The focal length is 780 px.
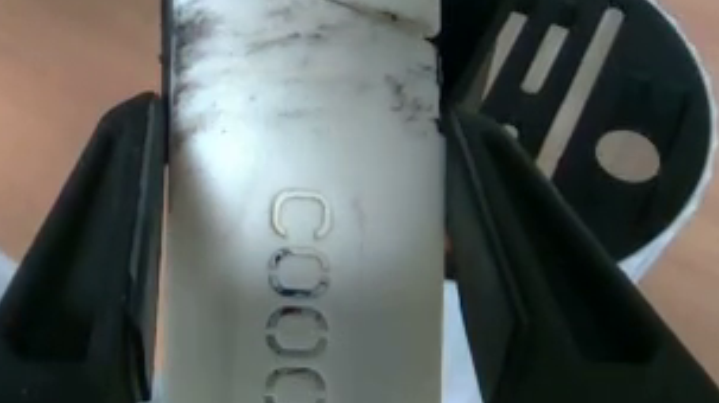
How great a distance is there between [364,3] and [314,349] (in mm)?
56

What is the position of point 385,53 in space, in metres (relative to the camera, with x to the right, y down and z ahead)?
(0.004, -0.024, 0.126)

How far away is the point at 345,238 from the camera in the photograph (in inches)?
4.76

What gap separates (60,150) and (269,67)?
430 mm

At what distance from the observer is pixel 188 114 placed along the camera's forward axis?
0.120m

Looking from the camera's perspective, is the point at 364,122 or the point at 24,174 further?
the point at 24,174

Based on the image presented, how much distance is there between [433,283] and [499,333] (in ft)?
0.089

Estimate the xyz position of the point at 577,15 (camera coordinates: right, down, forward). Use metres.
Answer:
(0.081, -0.071, 0.303)

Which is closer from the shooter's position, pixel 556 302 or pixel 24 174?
pixel 556 302

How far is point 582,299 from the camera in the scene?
10.1cm

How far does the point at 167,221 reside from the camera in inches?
4.77

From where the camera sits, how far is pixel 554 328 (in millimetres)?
92

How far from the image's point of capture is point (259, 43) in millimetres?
123

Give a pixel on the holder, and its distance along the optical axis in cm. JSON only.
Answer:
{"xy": [594, 98], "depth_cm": 28.6}

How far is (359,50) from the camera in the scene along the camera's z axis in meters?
0.125

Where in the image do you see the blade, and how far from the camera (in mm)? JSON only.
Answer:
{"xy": [307, 340], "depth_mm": 120}

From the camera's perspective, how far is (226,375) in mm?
119
